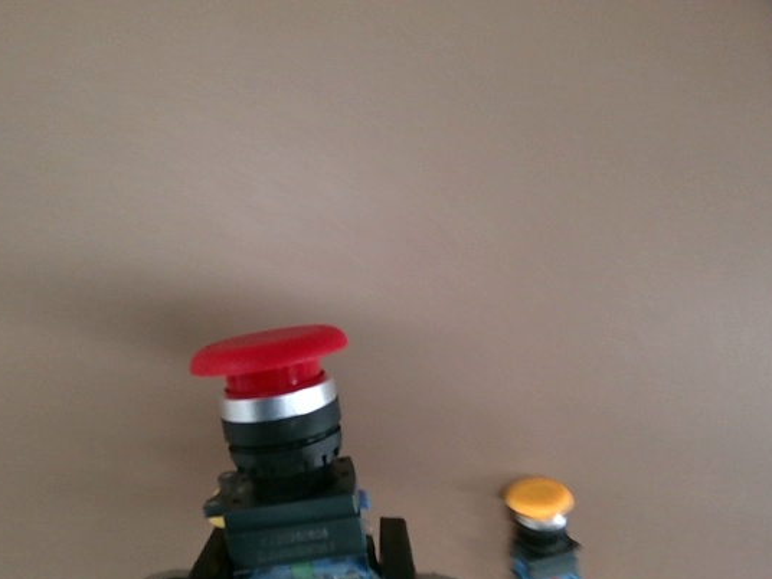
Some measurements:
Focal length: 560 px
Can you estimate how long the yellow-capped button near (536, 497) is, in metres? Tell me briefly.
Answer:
Around 0.043 m long.
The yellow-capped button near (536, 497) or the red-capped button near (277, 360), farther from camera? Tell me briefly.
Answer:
That would be the yellow-capped button.
